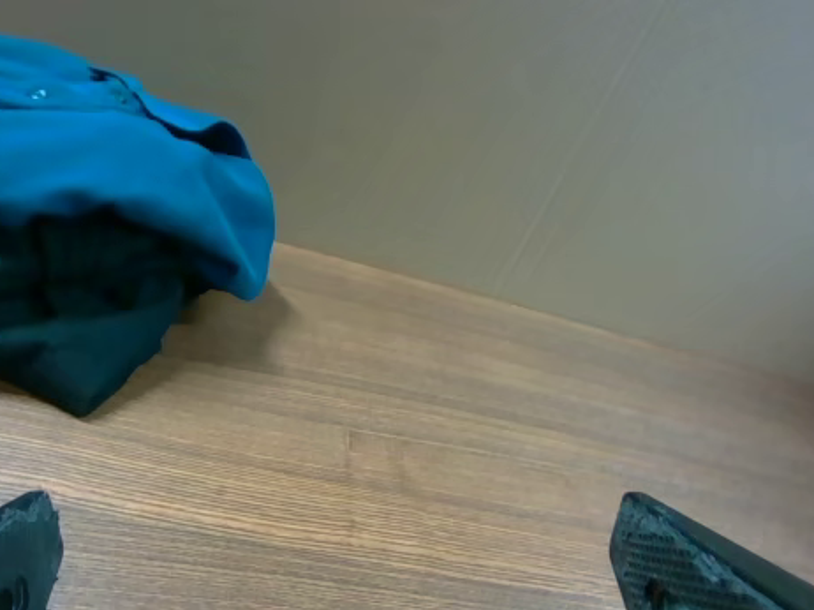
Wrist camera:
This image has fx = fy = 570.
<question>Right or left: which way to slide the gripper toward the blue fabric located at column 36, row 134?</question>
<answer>I'd say left.</answer>
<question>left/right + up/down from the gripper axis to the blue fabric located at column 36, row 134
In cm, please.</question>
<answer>It's 17.1 centimeters left and 2.4 centimeters up.</answer>
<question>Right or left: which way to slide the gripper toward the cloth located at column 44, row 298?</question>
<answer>I'd say left.</answer>
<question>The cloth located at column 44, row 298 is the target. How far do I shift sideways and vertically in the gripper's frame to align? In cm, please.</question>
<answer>Go 17.0 centimeters left and 6.1 centimeters down.</answer>
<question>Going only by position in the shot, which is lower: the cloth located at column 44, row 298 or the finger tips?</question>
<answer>The finger tips are lower in the shot.</answer>
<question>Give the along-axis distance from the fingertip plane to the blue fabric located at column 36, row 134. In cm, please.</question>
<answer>Something like 26.0 centimeters.</answer>
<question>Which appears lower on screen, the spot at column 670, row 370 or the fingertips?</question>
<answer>The fingertips are lower in the picture.</answer>
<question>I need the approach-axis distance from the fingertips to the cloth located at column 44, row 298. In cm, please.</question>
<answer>Approx. 22.6 centimeters.</answer>
